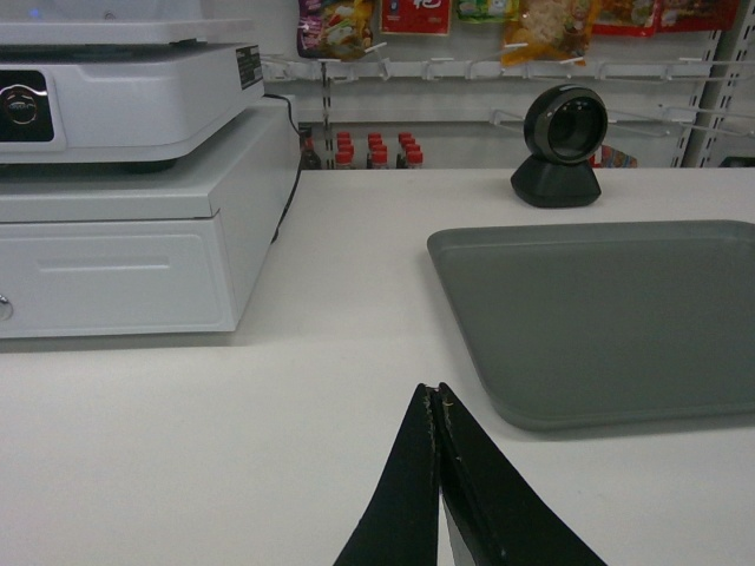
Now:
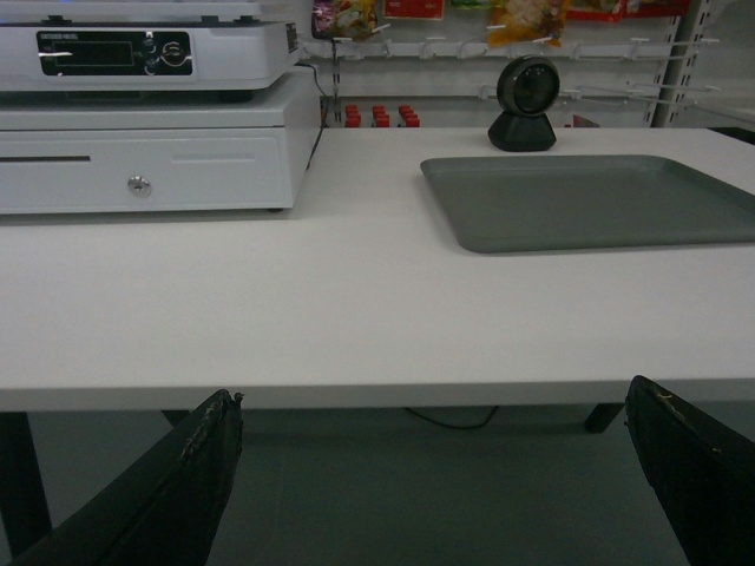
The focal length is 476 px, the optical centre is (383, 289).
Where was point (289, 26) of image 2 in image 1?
[244, 51]
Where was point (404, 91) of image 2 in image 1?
[404, 116]
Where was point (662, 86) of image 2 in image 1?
[699, 110]
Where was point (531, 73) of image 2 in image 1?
[570, 108]
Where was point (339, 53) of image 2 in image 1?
[329, 74]
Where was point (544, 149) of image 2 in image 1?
[585, 204]
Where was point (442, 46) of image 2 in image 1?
[448, 65]
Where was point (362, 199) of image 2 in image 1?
[345, 301]
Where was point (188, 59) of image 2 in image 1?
[45, 115]
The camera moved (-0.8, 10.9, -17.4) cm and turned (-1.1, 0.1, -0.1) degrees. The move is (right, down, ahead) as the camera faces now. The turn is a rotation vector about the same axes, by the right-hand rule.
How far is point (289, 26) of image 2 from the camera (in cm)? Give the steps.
In image 1: (244, 51)
Lens distortion: small
With the camera's turn undone = (244, 51) rotated by (1.1, -0.1, 0.1) degrees = (242, 39)
Shift in x = 242 - 289 = -47 px
Pixels from centre = 242 - 383 = -141 px
Depth = (focal length * move right - pixels from centre * move ahead) / shift = (476 * (-0.8) - (-141) * (-17.4)) / (-47) = (-380.8 - 2453.4) / (-47) = -2834.2 / (-47) = 60.3 cm
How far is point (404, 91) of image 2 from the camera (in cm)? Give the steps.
In image 1: (404, 116)
Lens distortion: small
With the camera's turn undone = (404, 116) rotated by (1.1, -0.1, 0.1) degrees = (404, 106)
Shift in y = 106 - 91 = 15 px
Pixels from centre = 106 - 289 = -183 px
Depth = (focal length * move down - pixels from centre * move ahead) / shift = (476 * 10.9 - (-183) * (-17.4)) / 15 = (5188.4 - 3184.2) / 15 = 2004.2 / 15 = 133.6 cm
